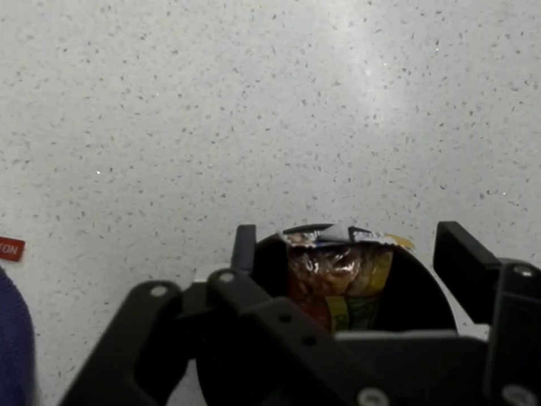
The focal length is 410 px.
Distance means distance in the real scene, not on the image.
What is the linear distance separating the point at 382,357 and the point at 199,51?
202 mm

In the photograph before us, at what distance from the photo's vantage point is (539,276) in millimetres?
119

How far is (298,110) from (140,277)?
13.6cm

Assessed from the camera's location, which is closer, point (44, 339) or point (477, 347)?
point (477, 347)

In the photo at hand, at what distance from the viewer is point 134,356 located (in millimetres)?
89

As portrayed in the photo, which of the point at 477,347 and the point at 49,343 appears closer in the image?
the point at 477,347

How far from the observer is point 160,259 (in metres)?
0.247

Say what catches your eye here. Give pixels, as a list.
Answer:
- orange packet [339, 282]

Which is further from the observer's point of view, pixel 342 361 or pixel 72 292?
pixel 72 292

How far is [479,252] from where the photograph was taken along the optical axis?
0.442 ft

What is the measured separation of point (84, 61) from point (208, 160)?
0.092m

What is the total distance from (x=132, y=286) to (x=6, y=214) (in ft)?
0.282

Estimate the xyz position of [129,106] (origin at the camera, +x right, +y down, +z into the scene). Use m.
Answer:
(-0.082, -0.056, 0.241)

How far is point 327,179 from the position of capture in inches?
9.53

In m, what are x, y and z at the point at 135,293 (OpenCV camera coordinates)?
(-0.037, 0.025, 0.112)

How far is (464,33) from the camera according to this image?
23.5 cm

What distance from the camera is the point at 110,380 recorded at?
0.272ft

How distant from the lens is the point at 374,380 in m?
0.074
